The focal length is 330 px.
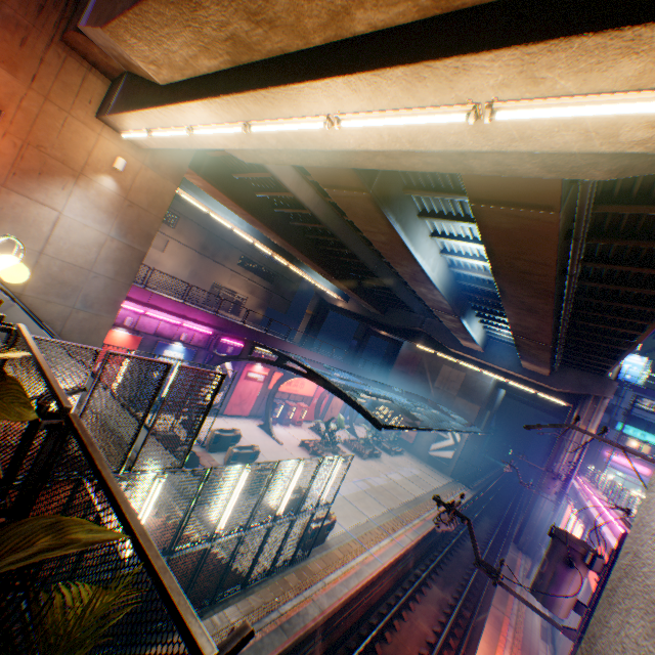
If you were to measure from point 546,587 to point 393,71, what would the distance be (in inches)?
417

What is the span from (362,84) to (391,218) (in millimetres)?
7962

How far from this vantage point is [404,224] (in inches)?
515

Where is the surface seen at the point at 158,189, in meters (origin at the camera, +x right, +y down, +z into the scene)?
(-6.75, -5.48, 13.05)

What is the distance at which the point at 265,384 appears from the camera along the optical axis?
1092 inches

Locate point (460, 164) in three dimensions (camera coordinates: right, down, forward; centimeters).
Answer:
(250, -308, 618)

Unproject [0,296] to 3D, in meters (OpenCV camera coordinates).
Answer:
(-7.41, -0.71, 7.43)

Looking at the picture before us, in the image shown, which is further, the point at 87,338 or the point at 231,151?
the point at 87,338

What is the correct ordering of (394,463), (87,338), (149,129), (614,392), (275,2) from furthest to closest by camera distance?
1. (614,392)
2. (394,463)
3. (87,338)
4. (149,129)
5. (275,2)

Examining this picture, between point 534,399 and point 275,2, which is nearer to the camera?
point 275,2

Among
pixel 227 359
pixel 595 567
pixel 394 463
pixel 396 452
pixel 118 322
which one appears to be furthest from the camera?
pixel 396 452

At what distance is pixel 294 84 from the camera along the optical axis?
16.9 ft

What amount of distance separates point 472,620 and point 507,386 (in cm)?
3137

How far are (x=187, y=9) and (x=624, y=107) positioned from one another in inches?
259

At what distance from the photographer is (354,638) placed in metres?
12.8

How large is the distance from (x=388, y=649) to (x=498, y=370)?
24.4m

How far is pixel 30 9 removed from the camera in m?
9.19

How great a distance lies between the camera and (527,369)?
94.2 ft

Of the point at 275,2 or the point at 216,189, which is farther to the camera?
the point at 216,189

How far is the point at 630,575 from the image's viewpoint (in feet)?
8.27

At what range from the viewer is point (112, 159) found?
459 inches

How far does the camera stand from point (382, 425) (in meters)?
13.9

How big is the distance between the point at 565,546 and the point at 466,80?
947 centimetres
